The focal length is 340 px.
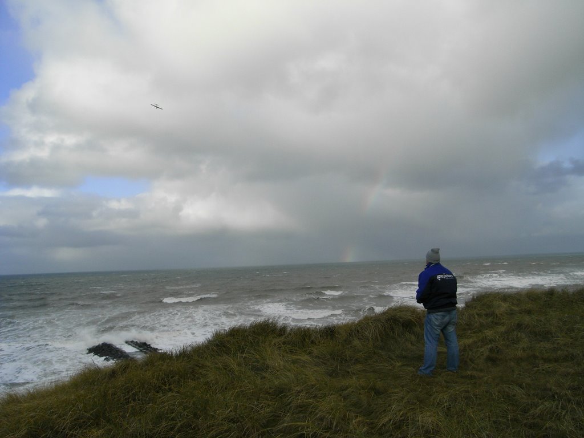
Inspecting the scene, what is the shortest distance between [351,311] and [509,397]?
588 inches

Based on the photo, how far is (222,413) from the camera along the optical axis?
3.64m

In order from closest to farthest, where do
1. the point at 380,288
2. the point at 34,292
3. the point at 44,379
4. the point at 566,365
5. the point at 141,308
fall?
the point at 566,365
the point at 44,379
the point at 141,308
the point at 380,288
the point at 34,292

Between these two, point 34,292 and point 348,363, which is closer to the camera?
point 348,363

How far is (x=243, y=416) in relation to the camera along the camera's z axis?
363cm

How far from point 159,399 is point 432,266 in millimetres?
4437

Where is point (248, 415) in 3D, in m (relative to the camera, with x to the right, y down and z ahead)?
(-0.47, 2.14, 3.66)

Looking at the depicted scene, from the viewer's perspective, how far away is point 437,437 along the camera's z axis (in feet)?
10.4

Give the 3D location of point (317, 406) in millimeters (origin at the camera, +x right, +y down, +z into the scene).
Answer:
(287, 2122, 3814)

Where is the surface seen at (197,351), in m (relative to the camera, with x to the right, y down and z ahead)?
(-1.88, 2.63, 6.69)

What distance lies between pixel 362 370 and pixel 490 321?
190 inches

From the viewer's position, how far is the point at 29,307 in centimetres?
2889

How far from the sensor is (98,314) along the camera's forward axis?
22.4 m

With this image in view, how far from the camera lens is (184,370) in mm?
5352

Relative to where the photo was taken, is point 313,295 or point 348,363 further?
point 313,295

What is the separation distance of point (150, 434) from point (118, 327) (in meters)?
15.9

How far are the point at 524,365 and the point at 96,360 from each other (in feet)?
39.7

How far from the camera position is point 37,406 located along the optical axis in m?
4.12

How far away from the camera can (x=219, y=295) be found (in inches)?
1293

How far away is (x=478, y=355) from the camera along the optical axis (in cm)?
580

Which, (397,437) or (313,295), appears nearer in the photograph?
(397,437)

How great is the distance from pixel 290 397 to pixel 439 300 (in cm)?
283

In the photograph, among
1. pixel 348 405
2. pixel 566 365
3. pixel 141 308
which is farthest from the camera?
pixel 141 308
